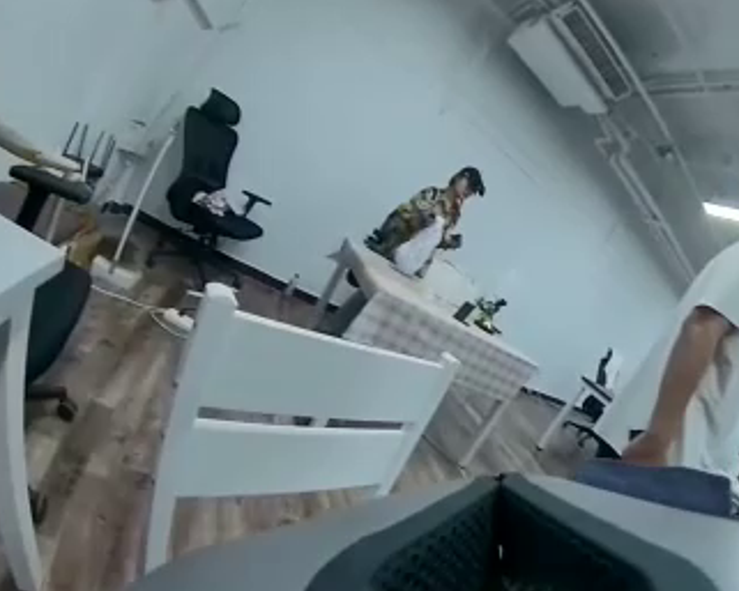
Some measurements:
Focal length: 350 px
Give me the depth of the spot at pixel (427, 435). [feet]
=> The spot at pixel (427, 435) sits about 7 ft away.
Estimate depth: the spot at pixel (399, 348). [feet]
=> I'd estimate 5 ft.
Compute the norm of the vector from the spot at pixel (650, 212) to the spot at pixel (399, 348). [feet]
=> Estimated: 12 ft.
